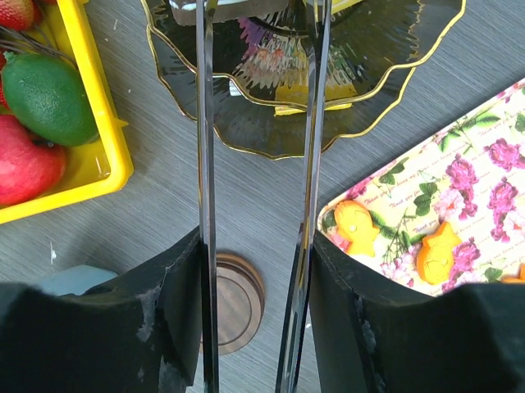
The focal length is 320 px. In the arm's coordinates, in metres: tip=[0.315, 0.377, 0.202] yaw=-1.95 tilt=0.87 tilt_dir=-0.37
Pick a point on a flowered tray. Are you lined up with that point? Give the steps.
Flowered tray: at (462, 178)
Where the gripper would land if it went straight down: (262, 212)
Error right in the image ≈ 0.204 m
Error up in the image ≈ 0.038 m
Image right, in the arm's axes = (cos(yaw), sin(yaw)) = (cos(-1.95), sin(-1.95)) = (-0.370, -0.929)
Image up, in the arm's axes = (-sin(yaw), cos(yaw)) = (0.929, -0.370)
Move = error right * image right + error up * image up = 0.204 * (-0.370, -0.929) + 0.038 * (0.929, -0.370) = (-0.040, -0.204) m
New position = tip + move = (0.315, 0.377) + (-0.040, -0.204) = (0.275, 0.173) m
Distance to move = sqrt((-0.040)^2 + (-0.204)^2) = 0.208 m
Lined up (within 0.02 m)? 0.208 >= 0.02, so no
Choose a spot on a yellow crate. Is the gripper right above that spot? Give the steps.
Yellow crate: at (99, 169)
Where the gripper would land if it went straight down: (262, 212)
Error right in the image ≈ -0.164 m
Error up in the image ≈ 0.042 m
Image right, in the arm's axes = (cos(yaw), sin(yaw)) = (cos(-1.95), sin(-1.95)) = (-0.370, -0.929)
Image up, in the arm's axes = (-sin(yaw), cos(yaw)) = (0.929, -0.370)
Move = error right * image right + error up * image up = -0.164 * (-0.370, -0.929) + 0.042 * (0.929, -0.370) = (0.100, 0.137) m
New position = tip + move = (0.315, 0.377) + (0.100, 0.137) = (0.415, 0.514) m
Distance to move = sqrt(0.100^2 + 0.137^2) = 0.170 m
Lined up (within 0.02 m)? 0.170 >= 0.02, so no
